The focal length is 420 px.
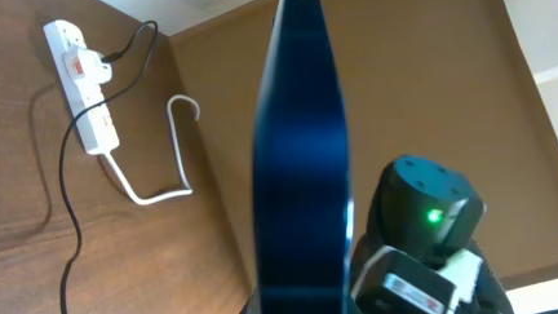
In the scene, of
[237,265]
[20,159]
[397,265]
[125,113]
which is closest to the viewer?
[397,265]

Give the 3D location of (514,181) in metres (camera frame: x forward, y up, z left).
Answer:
(0.894, -0.054, -0.521)

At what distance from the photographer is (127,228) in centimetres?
67.7

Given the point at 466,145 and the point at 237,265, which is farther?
the point at 237,265

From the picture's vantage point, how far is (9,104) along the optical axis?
53.5cm

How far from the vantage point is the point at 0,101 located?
522 millimetres

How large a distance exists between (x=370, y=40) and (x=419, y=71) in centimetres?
13.5

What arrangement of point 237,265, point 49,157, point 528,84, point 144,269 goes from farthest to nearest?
point 237,265 > point 528,84 > point 144,269 > point 49,157

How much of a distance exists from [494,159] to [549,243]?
0.217 meters

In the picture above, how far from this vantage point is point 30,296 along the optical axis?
47.4 cm

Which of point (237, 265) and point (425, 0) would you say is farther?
point (237, 265)

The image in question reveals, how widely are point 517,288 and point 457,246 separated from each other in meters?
0.761

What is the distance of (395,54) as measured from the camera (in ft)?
3.121

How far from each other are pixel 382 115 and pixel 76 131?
2.076 ft

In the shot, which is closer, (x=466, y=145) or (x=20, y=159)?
(x=20, y=159)

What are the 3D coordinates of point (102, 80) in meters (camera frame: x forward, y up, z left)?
(0.658, 0.118, 0.270)

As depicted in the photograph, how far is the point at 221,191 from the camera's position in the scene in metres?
1.094

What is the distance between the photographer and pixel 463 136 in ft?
3.012

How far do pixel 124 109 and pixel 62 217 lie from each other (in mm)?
283

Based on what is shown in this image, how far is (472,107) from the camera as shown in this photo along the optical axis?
0.912 meters

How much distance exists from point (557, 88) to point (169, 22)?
6.469 ft

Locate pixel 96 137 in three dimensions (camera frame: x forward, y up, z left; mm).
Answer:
(639, 29, 271)

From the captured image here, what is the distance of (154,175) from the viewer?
0.808 meters
